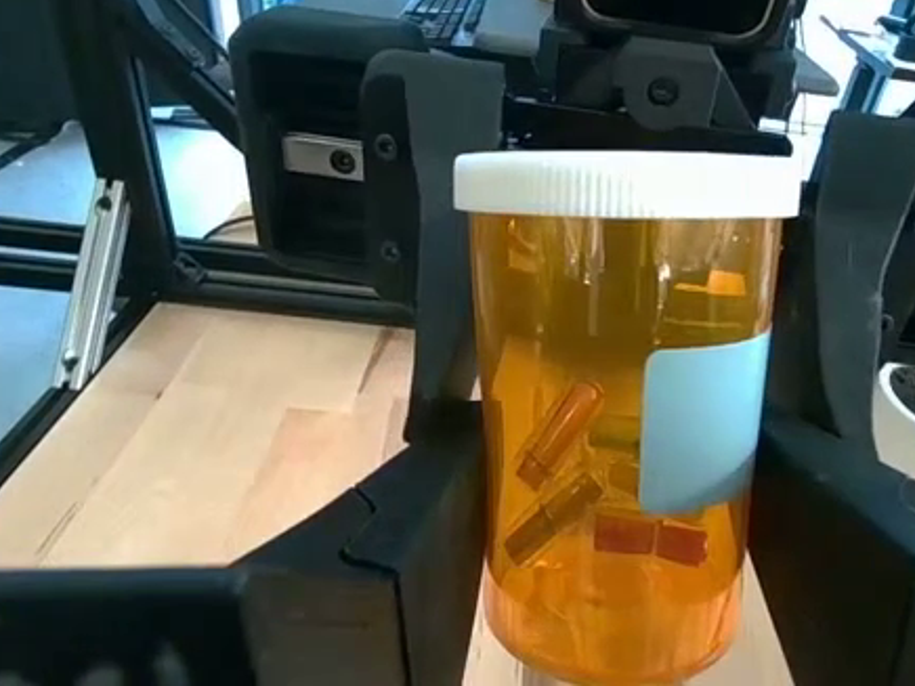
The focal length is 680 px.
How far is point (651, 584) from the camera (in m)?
0.09
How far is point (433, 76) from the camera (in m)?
0.13
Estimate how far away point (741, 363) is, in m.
0.09
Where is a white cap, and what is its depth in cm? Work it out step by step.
Pixel: (527, 183)
Opposite edges: (454, 184), (800, 184)
Apparent size = 800 - 454 = 346 px
True size ~ 4.3 cm
Depth = focal length * true size / apparent size = 680 * 4.3 / 346 = 8.5 cm
